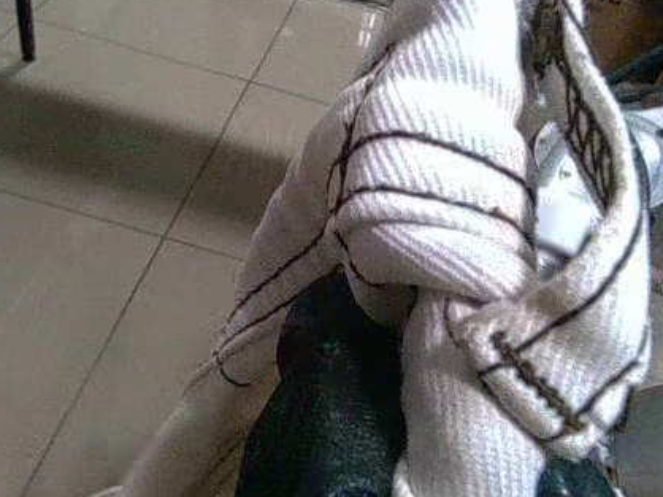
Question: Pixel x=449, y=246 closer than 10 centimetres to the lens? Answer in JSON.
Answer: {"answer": true}

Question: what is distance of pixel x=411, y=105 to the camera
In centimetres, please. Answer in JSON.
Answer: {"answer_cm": 6.5}

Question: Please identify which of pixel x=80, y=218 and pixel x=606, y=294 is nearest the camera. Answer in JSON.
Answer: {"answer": "pixel x=606, y=294"}

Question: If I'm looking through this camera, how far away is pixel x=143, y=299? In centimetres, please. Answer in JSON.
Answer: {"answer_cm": 101.2}

